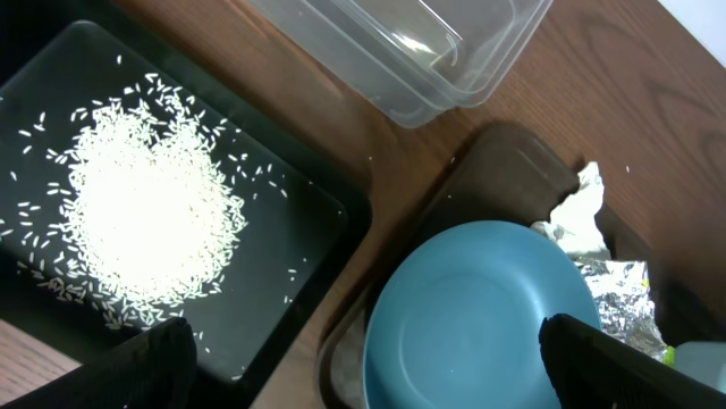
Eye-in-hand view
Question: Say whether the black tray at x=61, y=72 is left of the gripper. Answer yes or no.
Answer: Yes.

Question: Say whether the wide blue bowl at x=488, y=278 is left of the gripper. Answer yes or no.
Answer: No.

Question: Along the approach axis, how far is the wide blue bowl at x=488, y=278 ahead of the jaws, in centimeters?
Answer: 19.1 centimeters.

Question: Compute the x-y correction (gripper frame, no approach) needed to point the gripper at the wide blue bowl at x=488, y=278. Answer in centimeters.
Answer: 10.8 centimeters right / 12.8 centimeters down.

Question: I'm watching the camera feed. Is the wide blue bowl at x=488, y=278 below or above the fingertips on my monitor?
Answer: Above.

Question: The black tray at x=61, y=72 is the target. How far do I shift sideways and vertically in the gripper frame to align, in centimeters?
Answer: 21.3 centimeters left / 4.4 centimeters up.

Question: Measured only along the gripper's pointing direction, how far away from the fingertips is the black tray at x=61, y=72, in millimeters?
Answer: 199 millimeters.

